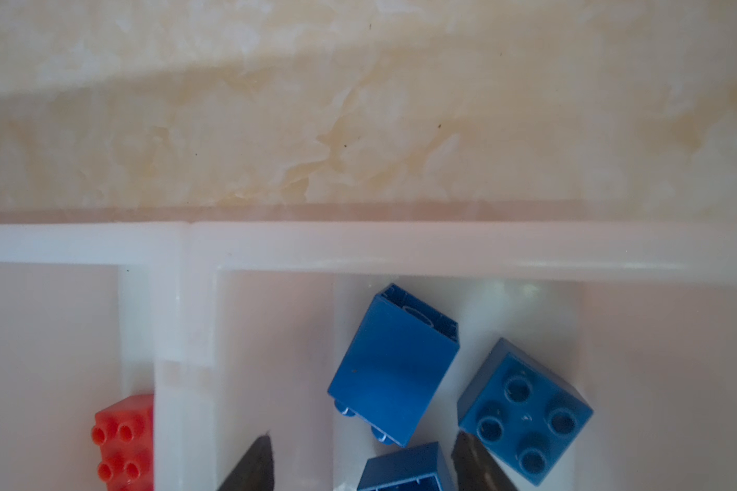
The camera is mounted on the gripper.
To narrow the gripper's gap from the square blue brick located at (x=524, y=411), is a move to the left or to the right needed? right
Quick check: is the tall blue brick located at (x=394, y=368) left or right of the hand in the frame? right
